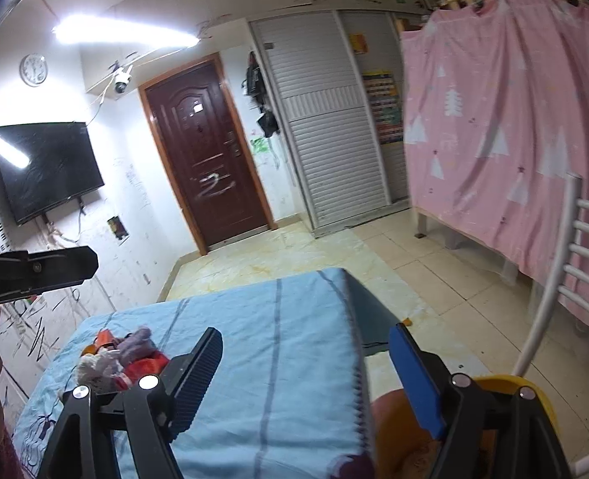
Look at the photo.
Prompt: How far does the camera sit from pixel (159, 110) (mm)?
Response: 2155 millimeters

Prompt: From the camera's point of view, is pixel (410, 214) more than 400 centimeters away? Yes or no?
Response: No

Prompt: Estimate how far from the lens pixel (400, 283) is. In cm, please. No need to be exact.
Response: 140 centimeters

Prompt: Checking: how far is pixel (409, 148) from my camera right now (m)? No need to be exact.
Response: 1.53 meters

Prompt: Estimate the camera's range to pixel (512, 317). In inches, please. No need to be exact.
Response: 34 inches

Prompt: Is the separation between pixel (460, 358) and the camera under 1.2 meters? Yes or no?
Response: Yes

